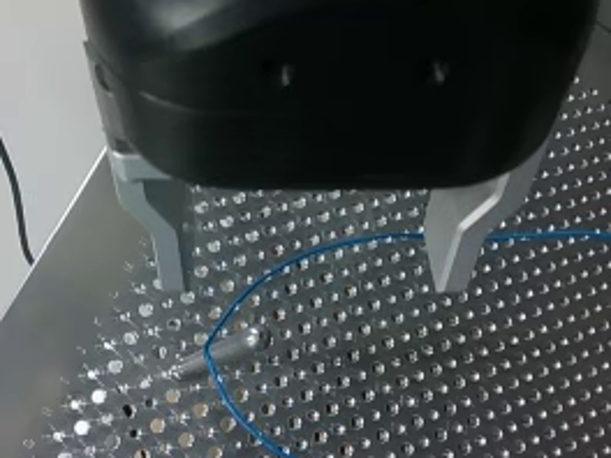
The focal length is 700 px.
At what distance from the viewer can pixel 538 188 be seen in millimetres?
579

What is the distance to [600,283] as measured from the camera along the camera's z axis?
1.890ft

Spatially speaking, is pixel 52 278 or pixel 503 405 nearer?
pixel 52 278

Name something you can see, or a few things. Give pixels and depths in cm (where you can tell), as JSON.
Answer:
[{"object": "thin metal post", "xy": [218, 352], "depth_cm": 44.7}, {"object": "blue cable", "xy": [304, 255]}]

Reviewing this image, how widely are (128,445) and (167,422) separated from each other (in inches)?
1.07

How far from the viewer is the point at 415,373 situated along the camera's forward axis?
50.0 centimetres

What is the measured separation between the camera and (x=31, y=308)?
1.360 ft

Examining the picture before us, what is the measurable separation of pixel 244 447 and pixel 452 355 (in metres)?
0.167

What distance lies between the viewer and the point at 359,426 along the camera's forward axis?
473mm

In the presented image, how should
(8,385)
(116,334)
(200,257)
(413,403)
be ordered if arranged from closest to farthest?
(8,385), (116,334), (200,257), (413,403)

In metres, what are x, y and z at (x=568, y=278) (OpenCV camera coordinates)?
(0.205, 0.039, 0.566)

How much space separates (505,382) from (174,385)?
0.800 ft

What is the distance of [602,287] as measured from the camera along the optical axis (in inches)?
22.67

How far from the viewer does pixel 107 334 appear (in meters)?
0.427

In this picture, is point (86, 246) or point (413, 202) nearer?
point (86, 246)

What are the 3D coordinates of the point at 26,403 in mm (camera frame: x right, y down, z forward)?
(-163, 102, 400)

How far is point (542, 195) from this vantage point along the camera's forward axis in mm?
578

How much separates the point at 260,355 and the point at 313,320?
0.150ft
